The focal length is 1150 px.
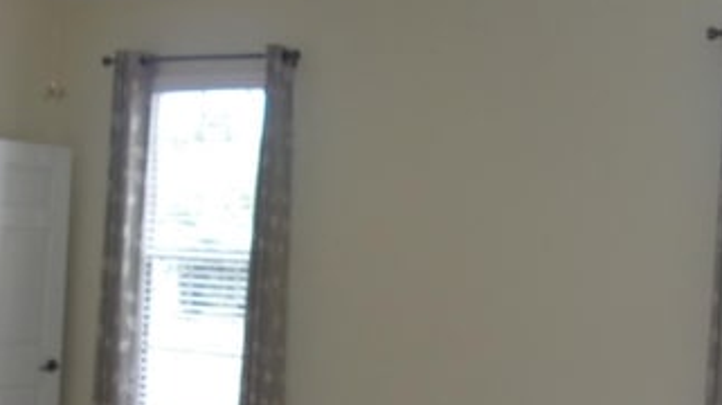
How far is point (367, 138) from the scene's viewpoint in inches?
200

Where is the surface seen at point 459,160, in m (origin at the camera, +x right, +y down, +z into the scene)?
(0.42, -0.18, 4.85)

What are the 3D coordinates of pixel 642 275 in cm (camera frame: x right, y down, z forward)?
(109, 28, 442)

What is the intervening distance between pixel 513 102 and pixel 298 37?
113 centimetres

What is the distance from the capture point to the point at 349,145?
16.8 ft

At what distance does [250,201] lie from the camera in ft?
17.6

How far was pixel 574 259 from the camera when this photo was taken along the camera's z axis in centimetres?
456

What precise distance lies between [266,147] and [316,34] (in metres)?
0.57

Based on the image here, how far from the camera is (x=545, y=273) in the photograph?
462 centimetres

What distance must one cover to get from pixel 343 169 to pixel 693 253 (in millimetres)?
1610

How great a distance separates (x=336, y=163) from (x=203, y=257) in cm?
85

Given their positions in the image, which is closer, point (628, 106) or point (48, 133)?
point (628, 106)

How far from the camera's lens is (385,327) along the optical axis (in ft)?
16.4

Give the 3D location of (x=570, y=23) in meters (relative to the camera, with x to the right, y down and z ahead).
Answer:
(0.84, -0.72, 4.63)

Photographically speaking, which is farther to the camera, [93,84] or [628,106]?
[93,84]

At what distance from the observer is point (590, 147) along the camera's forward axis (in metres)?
4.55

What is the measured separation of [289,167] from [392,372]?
3.37ft

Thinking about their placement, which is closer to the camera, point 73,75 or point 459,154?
point 459,154

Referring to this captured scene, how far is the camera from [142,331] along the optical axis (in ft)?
18.4

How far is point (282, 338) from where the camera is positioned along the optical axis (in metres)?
5.13

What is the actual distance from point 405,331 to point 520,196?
0.78 metres
